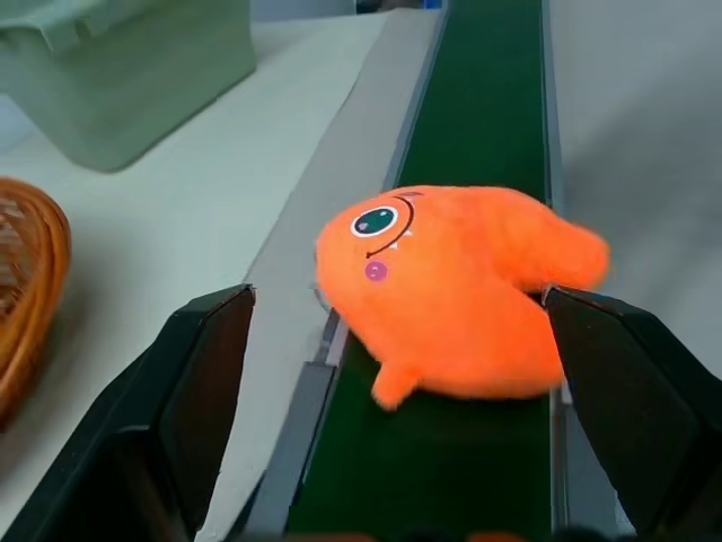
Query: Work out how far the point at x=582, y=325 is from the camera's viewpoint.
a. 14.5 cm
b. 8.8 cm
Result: b
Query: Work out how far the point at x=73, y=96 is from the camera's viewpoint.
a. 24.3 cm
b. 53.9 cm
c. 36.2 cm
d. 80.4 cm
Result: c
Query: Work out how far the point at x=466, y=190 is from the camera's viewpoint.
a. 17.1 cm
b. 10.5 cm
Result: a
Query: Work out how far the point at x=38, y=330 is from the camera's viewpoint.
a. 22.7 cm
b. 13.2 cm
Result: a
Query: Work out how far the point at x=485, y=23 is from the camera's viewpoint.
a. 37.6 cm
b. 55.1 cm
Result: a
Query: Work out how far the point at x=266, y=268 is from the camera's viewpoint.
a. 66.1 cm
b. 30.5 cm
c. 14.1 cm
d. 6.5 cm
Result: b
